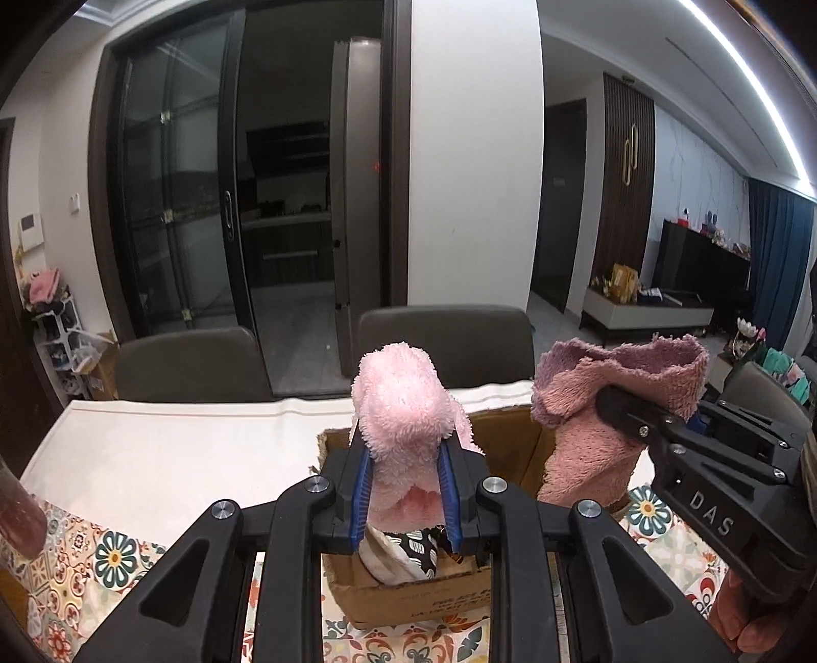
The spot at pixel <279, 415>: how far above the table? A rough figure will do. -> 0 millimeters
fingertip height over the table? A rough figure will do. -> 246 millimeters
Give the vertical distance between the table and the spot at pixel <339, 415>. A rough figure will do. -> 0 millimeters
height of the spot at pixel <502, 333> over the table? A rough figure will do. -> 69 millimeters
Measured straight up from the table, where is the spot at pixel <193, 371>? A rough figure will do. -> 49 millimeters
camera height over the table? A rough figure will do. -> 340 millimeters
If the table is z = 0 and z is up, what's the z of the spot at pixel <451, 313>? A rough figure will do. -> 104 millimeters
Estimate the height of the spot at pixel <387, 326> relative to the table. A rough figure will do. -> 89 millimeters
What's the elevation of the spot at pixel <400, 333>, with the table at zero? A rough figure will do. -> 77 millimeters
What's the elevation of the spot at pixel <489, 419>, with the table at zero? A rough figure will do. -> 142 millimeters
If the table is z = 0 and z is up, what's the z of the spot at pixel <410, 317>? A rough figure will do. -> 103 millimeters
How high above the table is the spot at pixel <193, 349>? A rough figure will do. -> 88 millimeters
